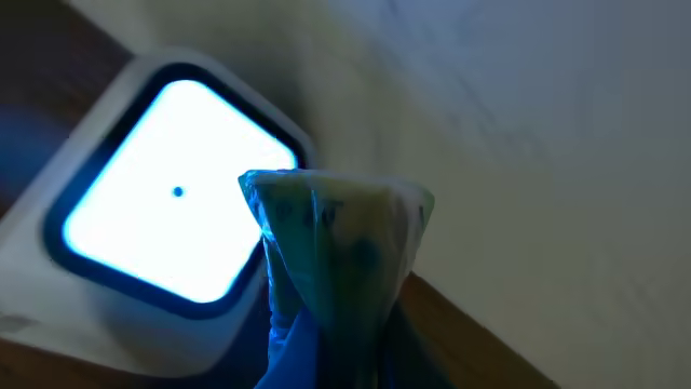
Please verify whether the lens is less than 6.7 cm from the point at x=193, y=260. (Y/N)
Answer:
N
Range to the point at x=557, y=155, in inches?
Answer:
~7.4 in
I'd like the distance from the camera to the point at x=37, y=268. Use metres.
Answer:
~0.109 m
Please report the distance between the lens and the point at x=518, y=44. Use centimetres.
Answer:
~15.1 cm
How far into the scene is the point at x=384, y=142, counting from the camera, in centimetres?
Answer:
~21.6 cm
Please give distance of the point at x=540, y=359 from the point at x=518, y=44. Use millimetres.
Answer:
~404 mm
